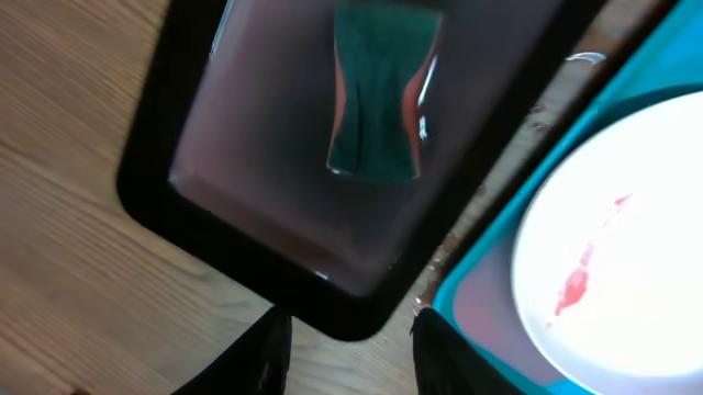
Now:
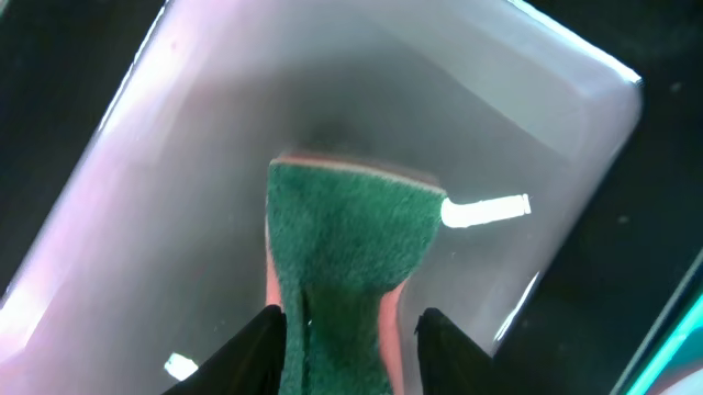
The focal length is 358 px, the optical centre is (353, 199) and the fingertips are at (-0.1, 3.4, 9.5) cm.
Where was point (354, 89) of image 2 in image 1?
out of view
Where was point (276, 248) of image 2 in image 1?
[341, 54]
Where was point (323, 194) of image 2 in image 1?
[365, 20]
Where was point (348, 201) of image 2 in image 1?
[380, 22]
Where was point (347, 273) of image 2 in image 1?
[382, 63]
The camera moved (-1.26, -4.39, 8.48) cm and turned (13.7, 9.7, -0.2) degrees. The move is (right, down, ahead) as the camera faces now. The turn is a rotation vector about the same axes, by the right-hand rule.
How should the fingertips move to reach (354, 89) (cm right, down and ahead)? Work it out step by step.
In image 1: out of view, so can't triangulate
Depth by eye ≈ 13.2 cm
Right of the camera = (x - centre x) × depth / focal length = (354 - 353) × 13.2 / 358 = 0.0 cm
Down from the camera = (y - centre y) × depth / focal length = (89 - 199) × 13.2 / 358 = -4.1 cm
From the fingertips = (right, down, depth) - fingertips = (0.0, -4.1, 13.2) - (-0.1, 3.4, 9.5) = (0.1, -7.5, 3.7) cm
Is that point where the fingertips would close? no
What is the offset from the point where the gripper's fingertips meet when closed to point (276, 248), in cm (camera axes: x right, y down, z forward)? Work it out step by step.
In image 1: (341, 54)
Lens distortion: small
Without the rotation = (341, 54) rotated by (-13.7, -9.7, 0.2) degrees = (282, 145)
Parallax in y = 145 - 248 = -103 px
Pixels from centre = 145 - 199 = -54 px
Depth = (focal length × move down - pixels from centre × move ahead) / parallax = (358 × (-4.39) - (-54) × 8.48) / (-103) = (-1571.62 - (-457.92)) / (-103) = -1113.7 / (-103) = 10.8 cm
Right of the camera = (x - centre x) × depth / focal length = (276 - 353) × 10.8 / 358 = -2.3 cm
Down from the camera = (y - centre y) × depth / focal length = (248 - 199) × 10.8 / 358 = 1.5 cm
From the fingertips = (right, down, depth) - fingertips = (-2.3, 1.5, 10.8) - (-0.1, 3.4, 9.5) = (-2.2, -1.9, 1.3) cm
Is that point where the fingertips would close? no
